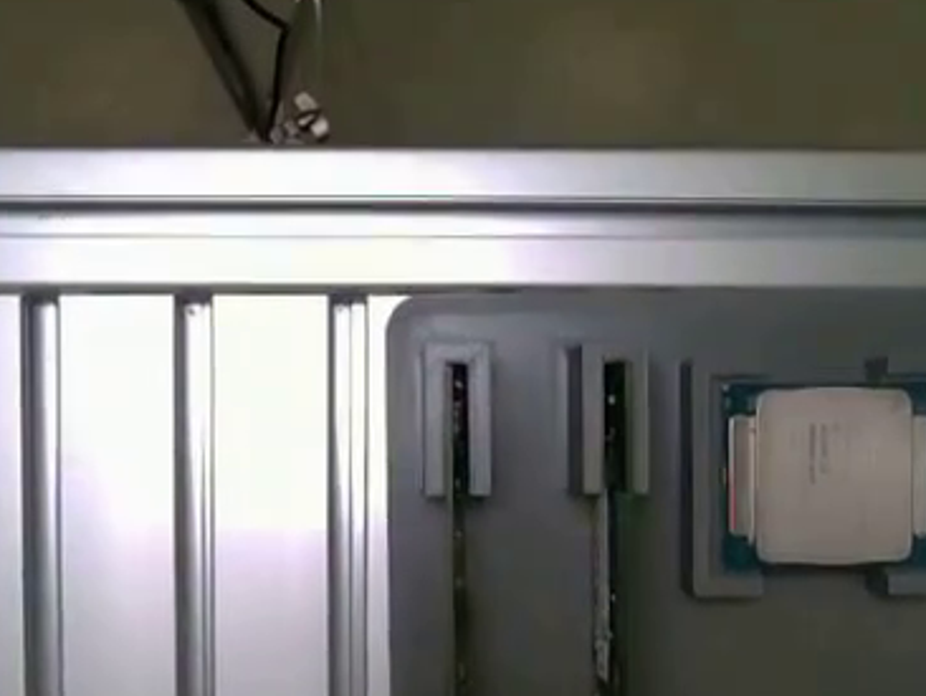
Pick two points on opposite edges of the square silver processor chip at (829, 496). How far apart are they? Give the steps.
Actual size ≈ 4.2 cm
Edges: (829, 388), (829, 565)
Size in pixels = 565 − 388 = 177 px
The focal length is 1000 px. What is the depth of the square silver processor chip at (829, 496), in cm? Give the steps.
Depth = focal length × actual size / size in pixels = 1000 × 4.2 / 177 = 23.7 cm
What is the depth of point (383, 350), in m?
0.25
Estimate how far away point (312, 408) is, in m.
0.26
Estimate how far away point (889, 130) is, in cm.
109.3
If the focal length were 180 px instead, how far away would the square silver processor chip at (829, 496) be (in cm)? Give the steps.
Depth = focal length × actual size / size in pixels = 180 × 4.2 / 177 = 4.3 cm
